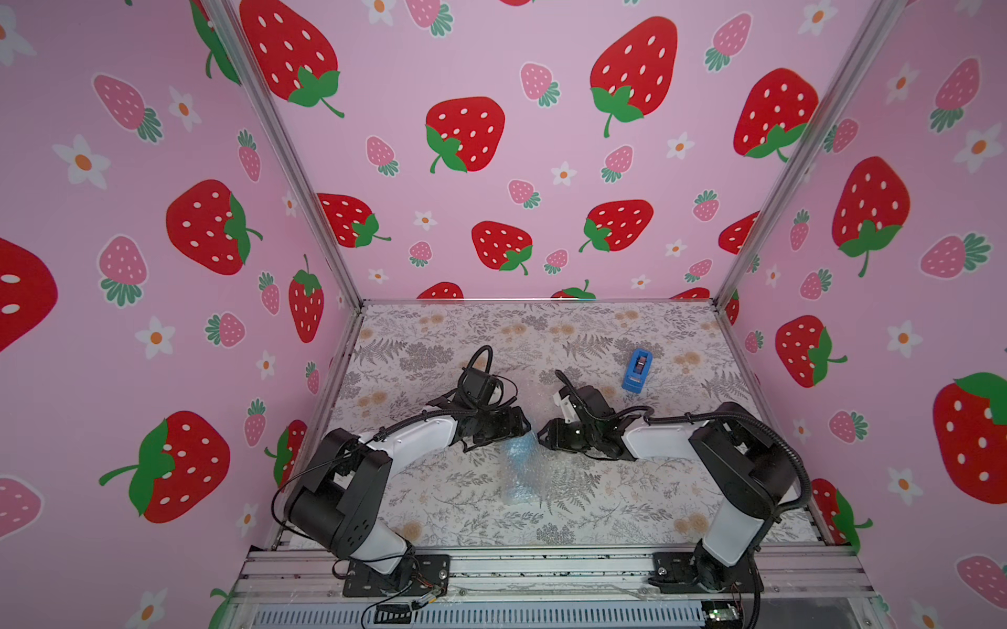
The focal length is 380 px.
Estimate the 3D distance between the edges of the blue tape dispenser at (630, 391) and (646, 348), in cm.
12.8
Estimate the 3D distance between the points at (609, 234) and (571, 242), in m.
0.109
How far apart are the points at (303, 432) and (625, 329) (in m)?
0.938
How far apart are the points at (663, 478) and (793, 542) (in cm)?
27.5
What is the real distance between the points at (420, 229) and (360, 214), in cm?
16.1
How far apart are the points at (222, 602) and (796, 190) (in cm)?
152.9
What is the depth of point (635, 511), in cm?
83.6
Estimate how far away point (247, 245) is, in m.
0.787
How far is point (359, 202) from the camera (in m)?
1.004
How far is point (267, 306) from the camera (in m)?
0.840
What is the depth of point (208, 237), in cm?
68.1
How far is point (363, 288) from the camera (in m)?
1.231
